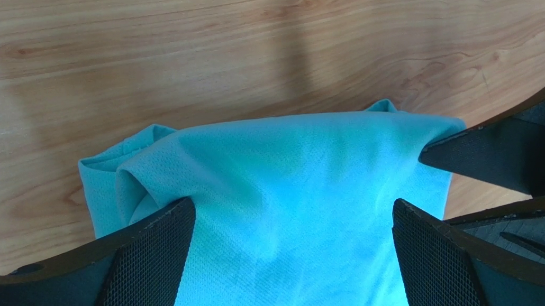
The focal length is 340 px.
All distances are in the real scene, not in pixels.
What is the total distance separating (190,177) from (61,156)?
6.7 centimetres

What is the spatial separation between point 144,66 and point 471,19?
0.271m

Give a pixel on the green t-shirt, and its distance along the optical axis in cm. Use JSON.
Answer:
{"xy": [292, 199], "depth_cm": 18.9}

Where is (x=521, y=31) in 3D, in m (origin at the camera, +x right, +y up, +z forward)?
(0.253, 0.123, 0.332)

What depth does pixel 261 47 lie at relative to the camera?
0.654ft

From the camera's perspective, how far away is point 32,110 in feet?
0.508

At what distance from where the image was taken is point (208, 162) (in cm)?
15.3

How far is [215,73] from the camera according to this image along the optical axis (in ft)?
0.624

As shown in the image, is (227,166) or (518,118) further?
(518,118)

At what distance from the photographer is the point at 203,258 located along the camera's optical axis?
0.164m

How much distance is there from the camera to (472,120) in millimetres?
330

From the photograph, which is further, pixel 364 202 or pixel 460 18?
pixel 460 18

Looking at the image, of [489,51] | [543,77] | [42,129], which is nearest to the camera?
[42,129]

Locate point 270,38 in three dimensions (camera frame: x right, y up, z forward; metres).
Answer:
(-0.001, 0.066, 0.201)

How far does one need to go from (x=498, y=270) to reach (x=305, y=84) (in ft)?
0.551

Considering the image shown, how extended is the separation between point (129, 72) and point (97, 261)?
112 millimetres

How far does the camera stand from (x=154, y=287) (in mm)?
108

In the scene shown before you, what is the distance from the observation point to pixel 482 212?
14.8cm
